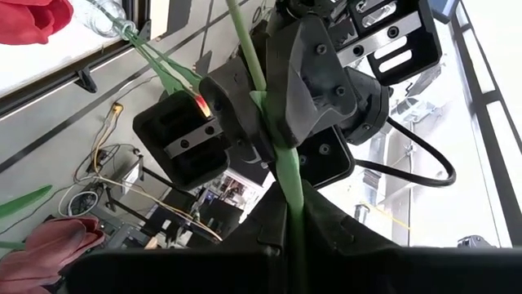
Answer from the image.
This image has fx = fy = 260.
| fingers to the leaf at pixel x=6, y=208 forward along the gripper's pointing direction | 7 centimeters |
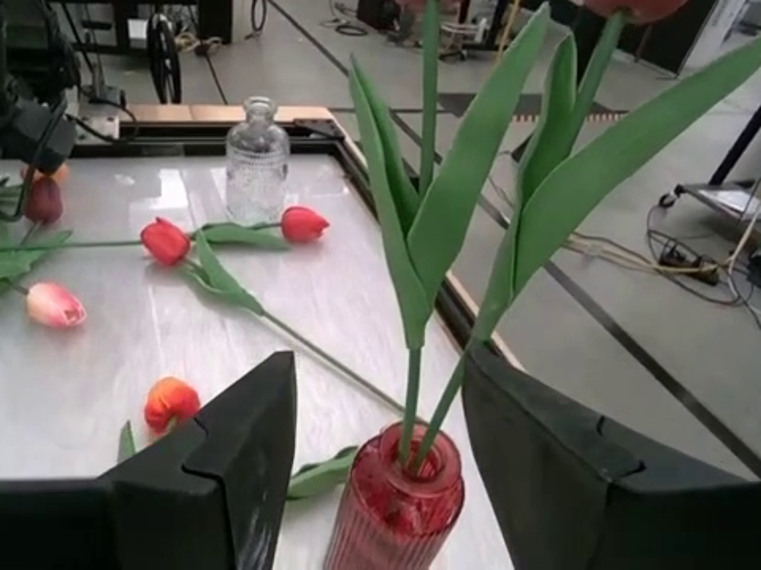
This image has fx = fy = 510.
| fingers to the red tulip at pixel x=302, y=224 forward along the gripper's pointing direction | 43 centimeters |
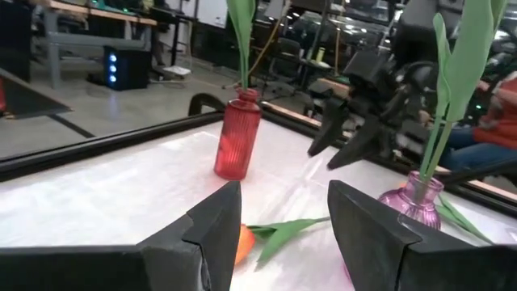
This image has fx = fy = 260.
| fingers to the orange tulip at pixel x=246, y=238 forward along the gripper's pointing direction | 12 centimeters |
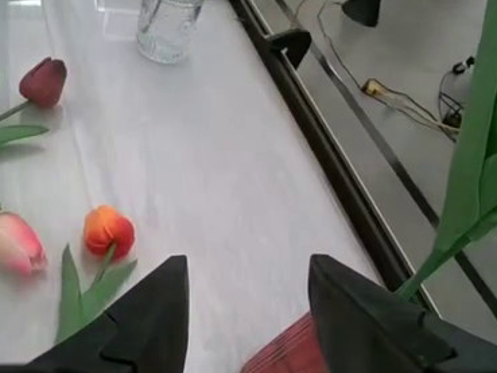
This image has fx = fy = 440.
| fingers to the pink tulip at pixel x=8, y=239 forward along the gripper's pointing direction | 16 centimeters |
